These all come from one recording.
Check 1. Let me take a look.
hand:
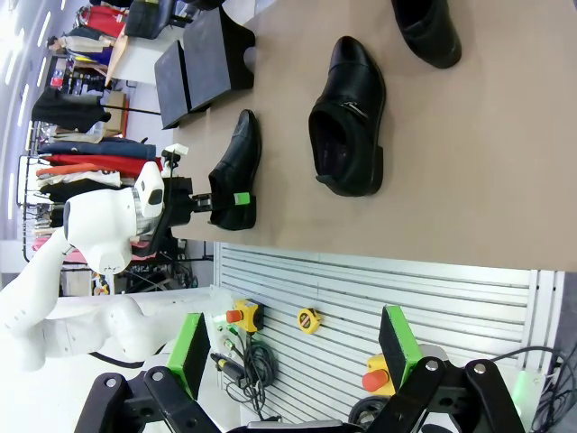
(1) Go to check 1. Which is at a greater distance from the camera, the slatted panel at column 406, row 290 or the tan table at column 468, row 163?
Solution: The slatted panel
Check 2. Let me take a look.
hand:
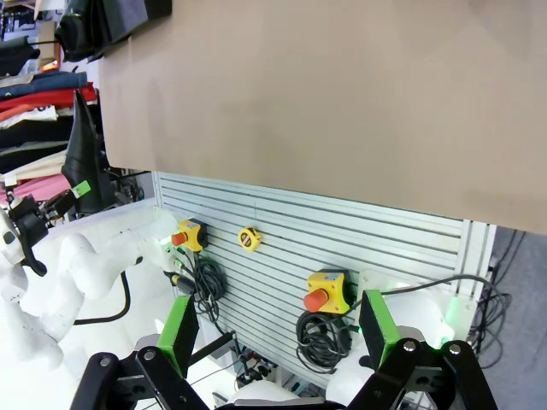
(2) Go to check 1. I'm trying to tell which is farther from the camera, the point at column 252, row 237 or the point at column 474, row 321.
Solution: The point at column 252, row 237
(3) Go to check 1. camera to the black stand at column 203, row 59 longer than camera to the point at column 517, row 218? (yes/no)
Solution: Yes
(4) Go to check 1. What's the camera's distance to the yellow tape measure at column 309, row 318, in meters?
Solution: 0.771 m
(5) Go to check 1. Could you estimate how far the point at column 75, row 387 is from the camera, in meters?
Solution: 1.158 m
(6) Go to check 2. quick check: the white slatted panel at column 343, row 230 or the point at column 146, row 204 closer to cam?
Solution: The white slatted panel at column 343, row 230
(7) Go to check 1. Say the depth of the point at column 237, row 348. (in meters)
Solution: 0.970 m
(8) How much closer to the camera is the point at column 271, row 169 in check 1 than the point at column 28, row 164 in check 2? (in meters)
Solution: 0.712 m
